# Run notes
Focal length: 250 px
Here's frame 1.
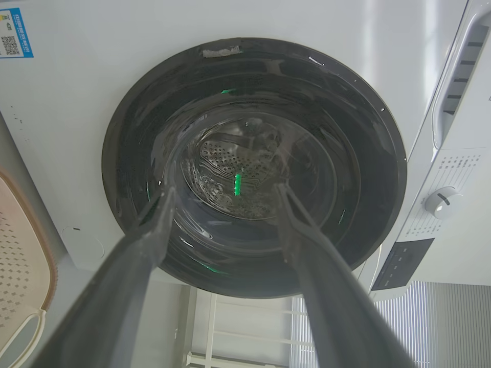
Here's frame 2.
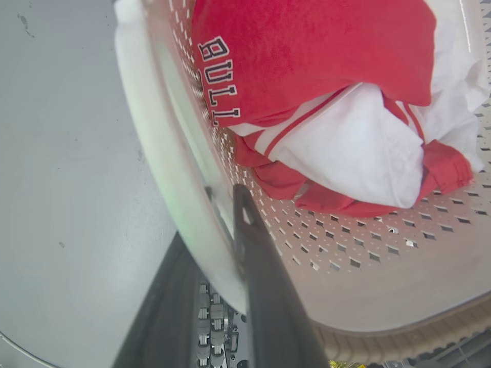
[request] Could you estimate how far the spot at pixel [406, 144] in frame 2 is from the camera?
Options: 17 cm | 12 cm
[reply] 17 cm
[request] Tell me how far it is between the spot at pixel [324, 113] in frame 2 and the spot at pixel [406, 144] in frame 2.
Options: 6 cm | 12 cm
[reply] 6 cm
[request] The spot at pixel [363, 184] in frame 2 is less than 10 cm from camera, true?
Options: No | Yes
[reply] No
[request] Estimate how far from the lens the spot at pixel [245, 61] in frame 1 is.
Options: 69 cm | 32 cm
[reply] 32 cm
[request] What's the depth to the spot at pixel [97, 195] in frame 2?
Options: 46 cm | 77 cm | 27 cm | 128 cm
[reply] 46 cm
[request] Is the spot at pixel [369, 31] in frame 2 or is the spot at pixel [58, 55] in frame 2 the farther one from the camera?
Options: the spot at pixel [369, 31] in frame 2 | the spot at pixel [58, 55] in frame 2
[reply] the spot at pixel [58, 55] in frame 2
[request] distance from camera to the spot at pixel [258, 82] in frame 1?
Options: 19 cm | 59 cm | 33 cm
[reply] 33 cm
